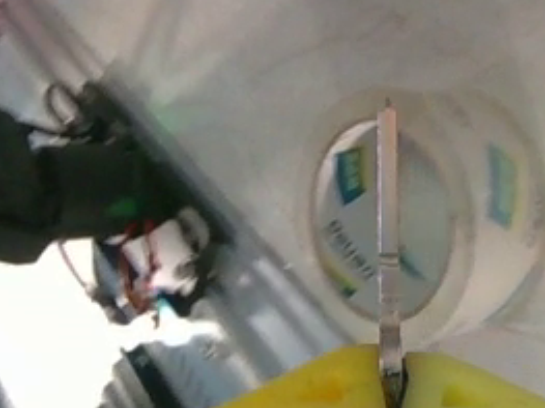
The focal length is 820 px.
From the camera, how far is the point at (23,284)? 740 mm
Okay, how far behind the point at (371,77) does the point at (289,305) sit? 60 mm
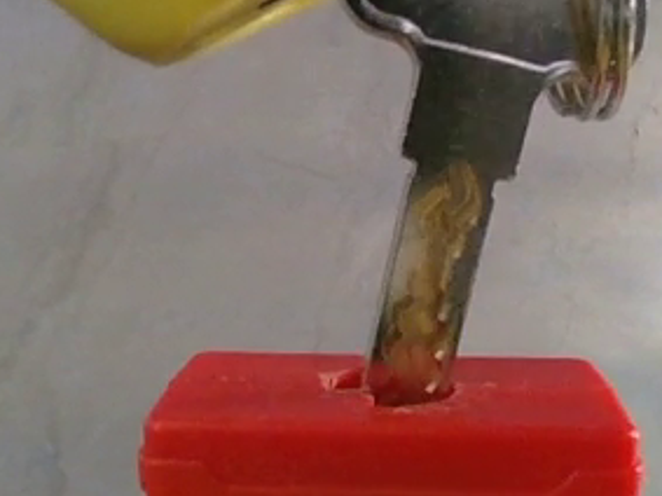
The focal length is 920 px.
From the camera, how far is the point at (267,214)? 390 mm
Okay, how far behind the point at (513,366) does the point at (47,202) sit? 322 mm
